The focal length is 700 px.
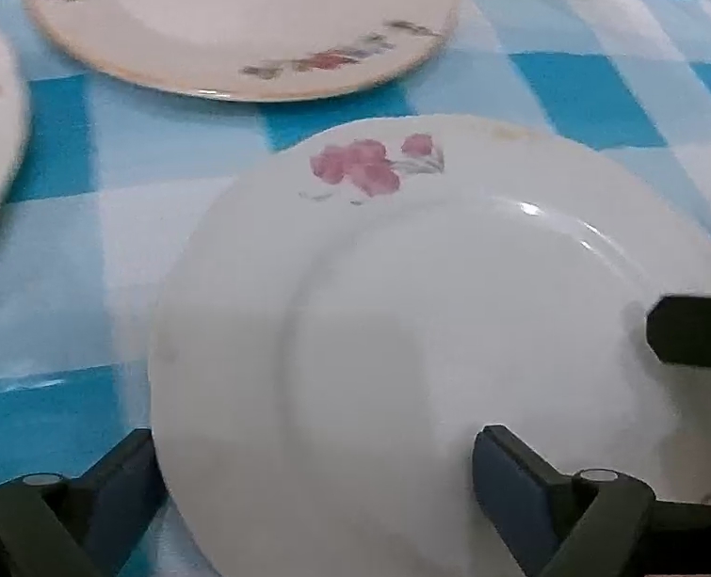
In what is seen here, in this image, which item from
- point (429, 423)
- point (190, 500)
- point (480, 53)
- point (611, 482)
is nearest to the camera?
point (611, 482)

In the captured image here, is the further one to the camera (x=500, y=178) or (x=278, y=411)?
(x=500, y=178)

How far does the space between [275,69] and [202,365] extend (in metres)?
0.114

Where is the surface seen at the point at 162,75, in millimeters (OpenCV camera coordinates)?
(-61, -68, 212)

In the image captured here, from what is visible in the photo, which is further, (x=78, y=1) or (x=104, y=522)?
(x=78, y=1)

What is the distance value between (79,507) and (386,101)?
0.600 feet

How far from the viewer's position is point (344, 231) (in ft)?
0.629

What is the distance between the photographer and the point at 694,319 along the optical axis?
0.162 m

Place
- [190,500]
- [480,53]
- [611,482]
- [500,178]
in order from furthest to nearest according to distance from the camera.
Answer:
1. [480,53]
2. [500,178]
3. [190,500]
4. [611,482]

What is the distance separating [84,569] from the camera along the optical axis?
76 mm

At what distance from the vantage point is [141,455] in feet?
0.447

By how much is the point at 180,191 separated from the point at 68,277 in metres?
0.044

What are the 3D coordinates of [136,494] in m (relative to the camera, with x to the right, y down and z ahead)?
(-0.042, 0.040, 0.128)

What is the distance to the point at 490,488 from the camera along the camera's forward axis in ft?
0.466

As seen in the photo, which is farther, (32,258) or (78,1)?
(78,1)

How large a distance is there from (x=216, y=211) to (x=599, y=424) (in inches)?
4.56

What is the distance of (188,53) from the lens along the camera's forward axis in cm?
22.7

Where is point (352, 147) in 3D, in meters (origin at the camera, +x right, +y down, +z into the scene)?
(-0.001, -0.041, 0.203)

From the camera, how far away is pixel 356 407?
0.551 feet

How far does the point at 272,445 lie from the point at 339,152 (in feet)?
0.291

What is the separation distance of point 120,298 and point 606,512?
13.6 centimetres

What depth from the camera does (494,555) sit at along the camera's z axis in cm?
15.2

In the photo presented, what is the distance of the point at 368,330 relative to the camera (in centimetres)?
18.0
